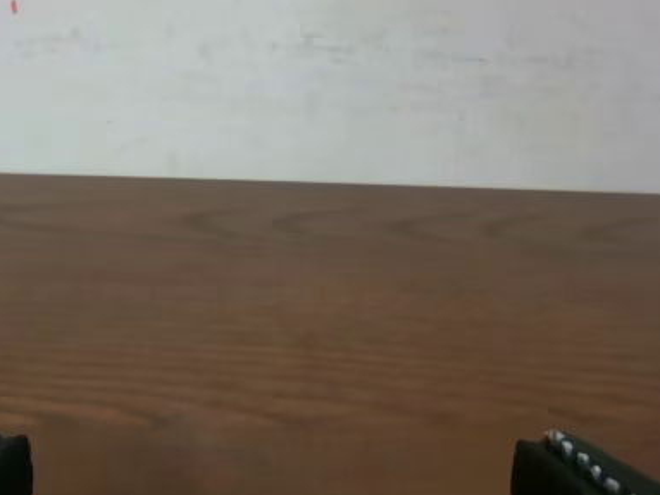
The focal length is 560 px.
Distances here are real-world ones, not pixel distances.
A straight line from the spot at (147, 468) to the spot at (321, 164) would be 39cm long.
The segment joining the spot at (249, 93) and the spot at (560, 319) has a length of 34cm.
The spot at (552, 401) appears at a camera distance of 36cm.
